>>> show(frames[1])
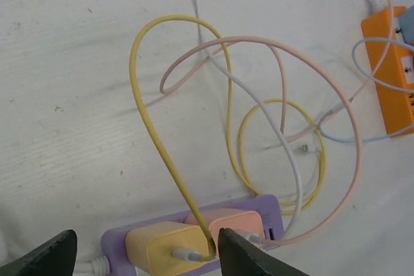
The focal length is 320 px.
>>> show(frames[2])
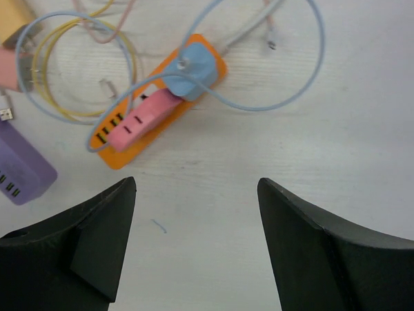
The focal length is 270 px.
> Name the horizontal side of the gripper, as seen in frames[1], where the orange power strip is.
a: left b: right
b: right
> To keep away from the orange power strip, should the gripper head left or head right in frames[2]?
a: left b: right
b: right
